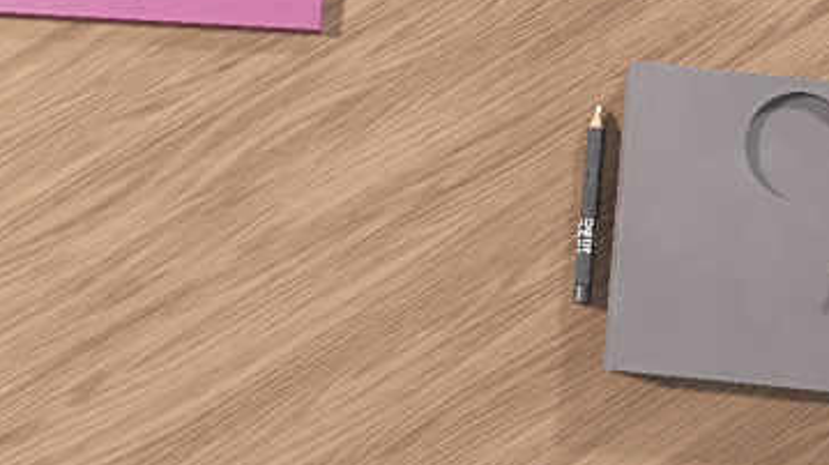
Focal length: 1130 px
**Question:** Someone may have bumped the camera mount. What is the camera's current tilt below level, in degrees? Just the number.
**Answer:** 83

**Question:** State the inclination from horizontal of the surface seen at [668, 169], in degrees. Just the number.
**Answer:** 0

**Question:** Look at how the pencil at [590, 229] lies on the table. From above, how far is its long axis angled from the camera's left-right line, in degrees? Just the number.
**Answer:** 84

